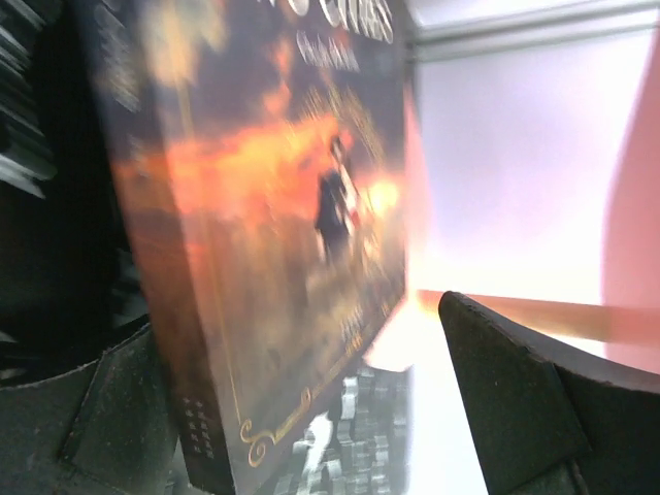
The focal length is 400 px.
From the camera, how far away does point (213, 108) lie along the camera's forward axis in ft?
0.292

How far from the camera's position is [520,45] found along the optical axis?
42.1cm

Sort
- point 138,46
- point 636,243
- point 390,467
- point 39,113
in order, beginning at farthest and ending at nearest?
point 390,467 → point 636,243 → point 39,113 → point 138,46

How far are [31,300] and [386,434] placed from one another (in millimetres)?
352

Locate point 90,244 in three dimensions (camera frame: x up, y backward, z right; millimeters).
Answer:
(2, -110, -67)

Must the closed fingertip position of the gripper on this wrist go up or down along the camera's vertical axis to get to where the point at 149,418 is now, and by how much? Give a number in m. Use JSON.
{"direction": "down", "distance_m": 0.025}

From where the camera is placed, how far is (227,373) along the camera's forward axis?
0.099 meters

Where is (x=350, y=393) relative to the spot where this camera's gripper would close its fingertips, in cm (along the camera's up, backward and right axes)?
(-8.5, -14.4, 1.5)

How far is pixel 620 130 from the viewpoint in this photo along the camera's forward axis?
0.395 m

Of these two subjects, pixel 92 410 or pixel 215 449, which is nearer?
pixel 92 410

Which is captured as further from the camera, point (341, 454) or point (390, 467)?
point (390, 467)

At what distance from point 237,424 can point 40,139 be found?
86mm

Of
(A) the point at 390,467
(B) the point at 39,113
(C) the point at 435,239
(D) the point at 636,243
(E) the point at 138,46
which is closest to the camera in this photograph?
(E) the point at 138,46

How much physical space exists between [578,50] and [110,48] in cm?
46.8

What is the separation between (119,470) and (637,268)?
0.321 metres

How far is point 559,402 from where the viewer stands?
0.080 meters

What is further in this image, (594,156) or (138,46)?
(594,156)

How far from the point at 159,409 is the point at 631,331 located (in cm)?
30.4

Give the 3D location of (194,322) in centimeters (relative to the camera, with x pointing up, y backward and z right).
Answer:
(-1.6, -9.1, -3.1)

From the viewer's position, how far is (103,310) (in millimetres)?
114

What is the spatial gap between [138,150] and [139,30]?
0.86 inches

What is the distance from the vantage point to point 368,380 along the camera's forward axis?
329 mm

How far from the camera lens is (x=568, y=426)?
7.7cm

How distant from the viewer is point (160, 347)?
3.75 inches

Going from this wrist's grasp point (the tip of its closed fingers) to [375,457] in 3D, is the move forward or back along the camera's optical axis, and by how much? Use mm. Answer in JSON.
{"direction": "forward", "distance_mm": 208}

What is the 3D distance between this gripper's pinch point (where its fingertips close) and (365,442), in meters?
0.229

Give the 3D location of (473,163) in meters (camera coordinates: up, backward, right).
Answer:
(0.100, -0.457, 0.162)
